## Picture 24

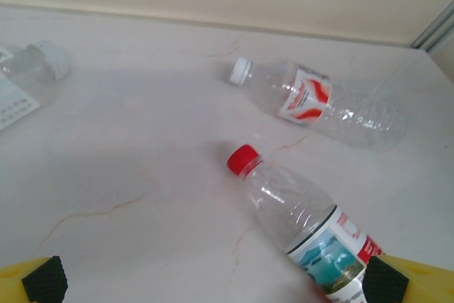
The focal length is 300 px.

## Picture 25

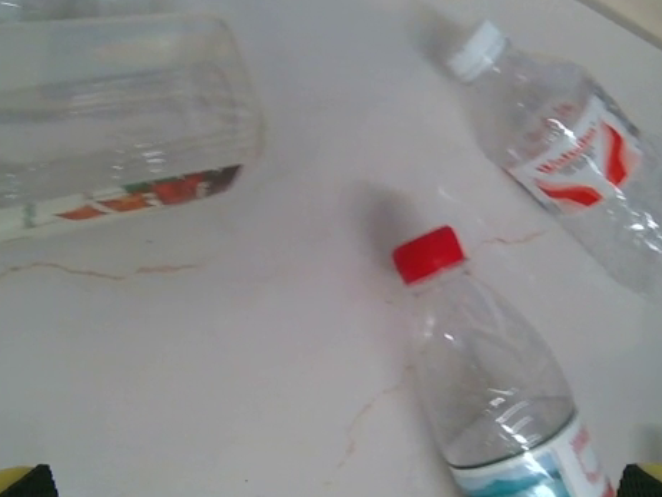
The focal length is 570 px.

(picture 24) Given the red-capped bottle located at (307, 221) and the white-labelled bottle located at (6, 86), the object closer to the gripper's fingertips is the red-capped bottle.
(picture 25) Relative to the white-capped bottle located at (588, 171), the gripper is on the left.
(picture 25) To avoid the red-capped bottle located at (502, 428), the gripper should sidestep left.
